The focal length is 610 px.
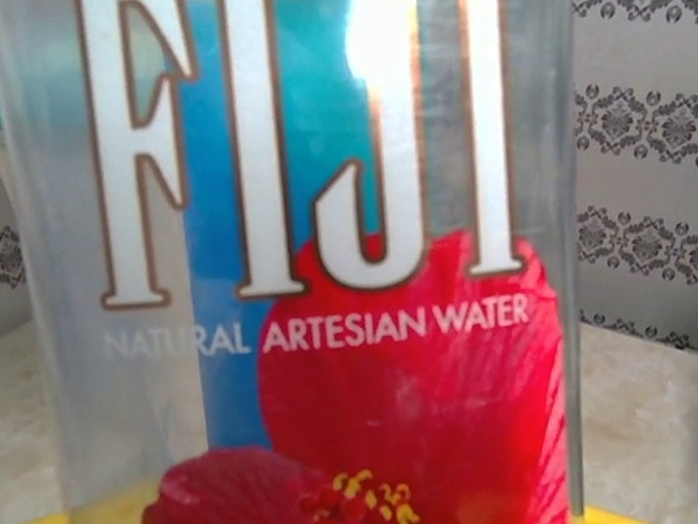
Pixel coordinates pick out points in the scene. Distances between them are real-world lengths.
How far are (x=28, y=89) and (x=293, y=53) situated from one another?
0.03 meters

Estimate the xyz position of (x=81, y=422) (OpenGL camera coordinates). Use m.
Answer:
(-0.027, -0.016, -0.061)

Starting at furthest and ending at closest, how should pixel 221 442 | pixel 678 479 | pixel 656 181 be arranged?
pixel 656 181, pixel 678 479, pixel 221 442

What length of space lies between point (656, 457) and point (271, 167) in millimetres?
540

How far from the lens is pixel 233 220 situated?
0.187 feet

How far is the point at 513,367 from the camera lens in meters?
0.06

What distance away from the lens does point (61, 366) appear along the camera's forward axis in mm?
63

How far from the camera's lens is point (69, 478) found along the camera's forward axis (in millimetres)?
63

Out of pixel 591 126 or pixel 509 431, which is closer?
pixel 509 431

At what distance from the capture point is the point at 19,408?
1.830 ft

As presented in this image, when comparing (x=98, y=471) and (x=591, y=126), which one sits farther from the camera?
(x=591, y=126)

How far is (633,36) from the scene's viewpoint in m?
0.61

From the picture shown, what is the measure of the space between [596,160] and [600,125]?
3.9 centimetres

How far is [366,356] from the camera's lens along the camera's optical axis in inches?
2.21

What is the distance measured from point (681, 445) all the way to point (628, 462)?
0.06 m

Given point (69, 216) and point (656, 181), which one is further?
point (656, 181)

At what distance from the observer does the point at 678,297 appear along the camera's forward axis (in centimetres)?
68.7

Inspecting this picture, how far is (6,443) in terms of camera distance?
0.52 meters

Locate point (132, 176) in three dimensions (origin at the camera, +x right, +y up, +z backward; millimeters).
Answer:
(-21, 8, -59)

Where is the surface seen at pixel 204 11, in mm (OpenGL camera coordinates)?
(-13, 23, -58)

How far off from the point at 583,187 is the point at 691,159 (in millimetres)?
110

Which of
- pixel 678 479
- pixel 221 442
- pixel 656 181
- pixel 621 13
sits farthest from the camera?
pixel 656 181
